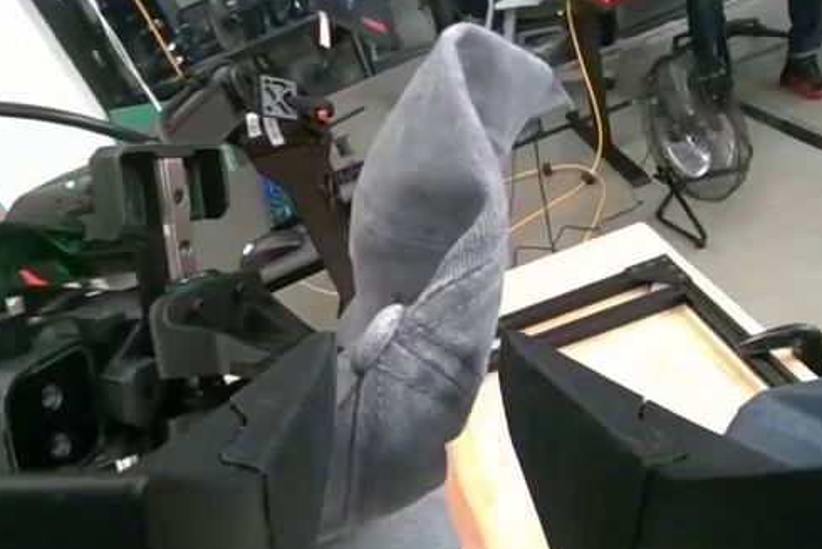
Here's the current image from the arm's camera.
The distance separating the cloth seen at column 821, row 423 from the fingertips is 36.1 centimeters.
